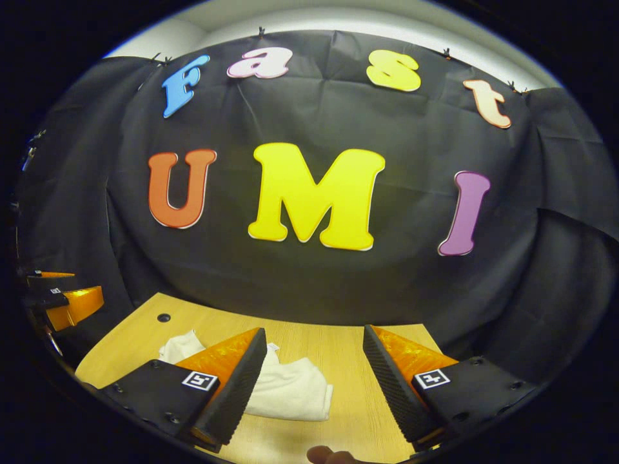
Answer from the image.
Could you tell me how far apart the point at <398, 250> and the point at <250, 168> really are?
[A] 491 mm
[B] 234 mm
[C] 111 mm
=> A
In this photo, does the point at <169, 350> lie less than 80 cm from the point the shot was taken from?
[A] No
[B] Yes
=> B
